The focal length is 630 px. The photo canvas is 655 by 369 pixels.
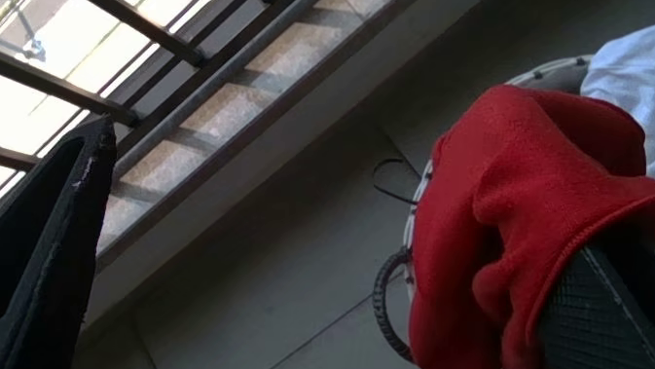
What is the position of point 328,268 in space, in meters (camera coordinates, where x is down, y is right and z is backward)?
(0.143, -0.003, -1.106)

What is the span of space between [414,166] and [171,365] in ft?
1.865

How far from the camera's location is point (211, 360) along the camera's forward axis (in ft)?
3.729

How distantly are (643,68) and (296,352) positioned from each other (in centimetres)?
69.8

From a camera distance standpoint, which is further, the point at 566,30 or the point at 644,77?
the point at 566,30

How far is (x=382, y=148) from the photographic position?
110.0cm

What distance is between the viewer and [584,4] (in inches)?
41.32

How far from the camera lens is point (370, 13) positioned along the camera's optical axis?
88.9 centimetres

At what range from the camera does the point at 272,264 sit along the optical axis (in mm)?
1128

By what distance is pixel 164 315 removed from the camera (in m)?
1.164

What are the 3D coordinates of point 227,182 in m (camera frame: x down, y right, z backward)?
(-0.004, -0.165, -1.013)

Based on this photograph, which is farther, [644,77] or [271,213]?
[271,213]

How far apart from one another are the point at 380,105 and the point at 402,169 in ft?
0.384

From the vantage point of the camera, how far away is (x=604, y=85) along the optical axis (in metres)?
0.691

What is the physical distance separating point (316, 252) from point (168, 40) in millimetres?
461

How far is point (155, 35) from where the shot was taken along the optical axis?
0.809 metres

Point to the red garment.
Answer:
[502,227]
